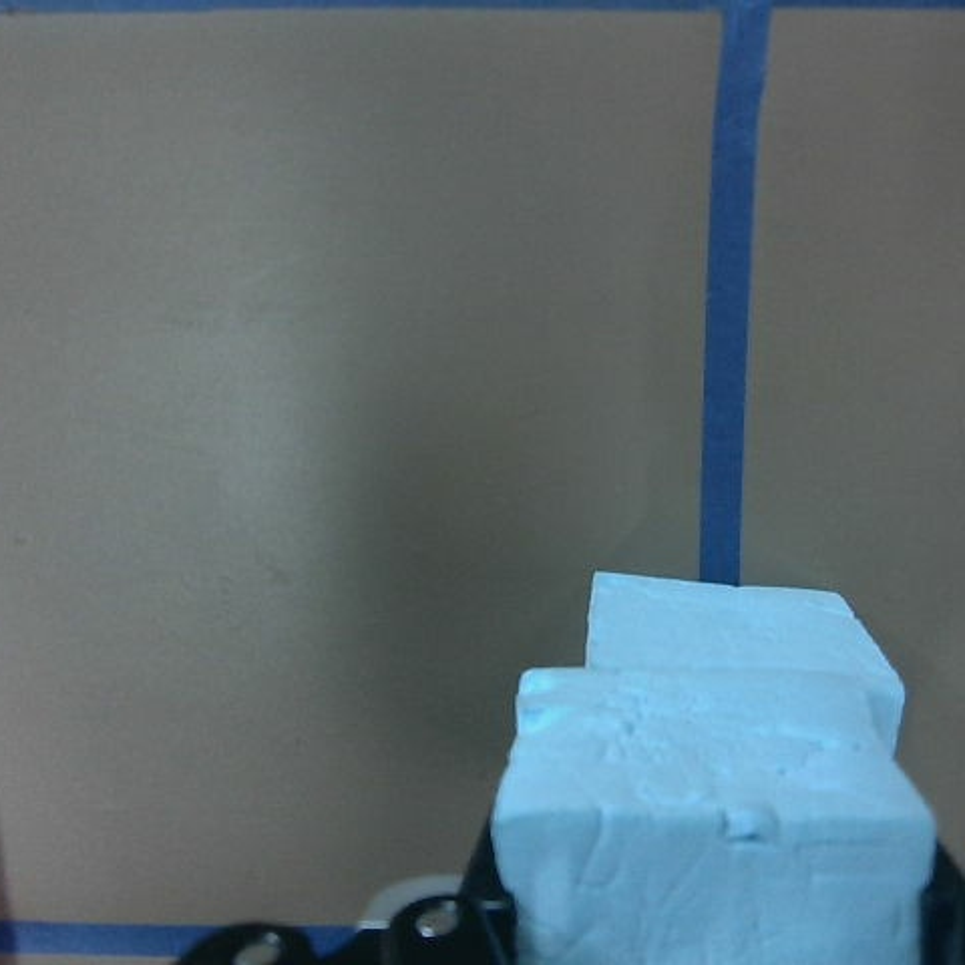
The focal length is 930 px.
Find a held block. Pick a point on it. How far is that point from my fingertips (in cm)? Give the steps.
Where the fingertips would meet: pixel (692, 820), depth: about 16.0 cm
Held block: pixel (714, 825), depth: about 12.5 cm
Forward = object depth - fingertip depth = 12.5 - 16.0 = -3.5 cm
Right of the fingertips: about 0.0 cm
Down from the fingertips: about -1.2 cm
Distance = sqrt(forward^2 + right^2 + down^2) = sqrt((-3.5)^2 + 0.0^2 + (-1.2)^2) = 3.7 cm
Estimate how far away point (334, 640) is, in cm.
23.4
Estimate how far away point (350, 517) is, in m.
0.228
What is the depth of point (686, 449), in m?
0.223
